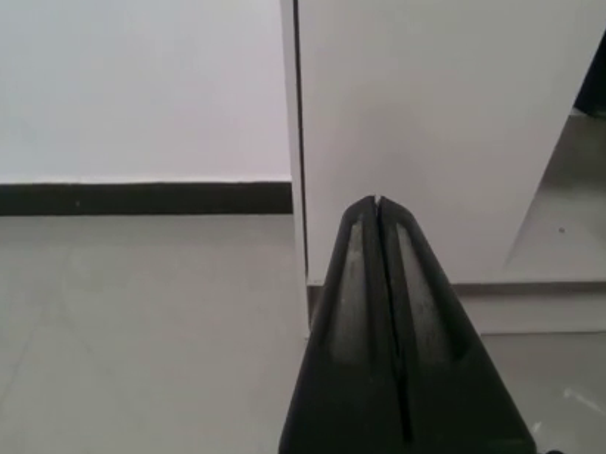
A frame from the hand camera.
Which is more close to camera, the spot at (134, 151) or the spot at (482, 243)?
spot at (482, 243)
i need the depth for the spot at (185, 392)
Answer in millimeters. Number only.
535
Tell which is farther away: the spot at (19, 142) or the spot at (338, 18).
spot at (19, 142)
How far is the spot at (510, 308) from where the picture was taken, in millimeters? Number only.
579
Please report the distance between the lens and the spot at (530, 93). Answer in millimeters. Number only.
325
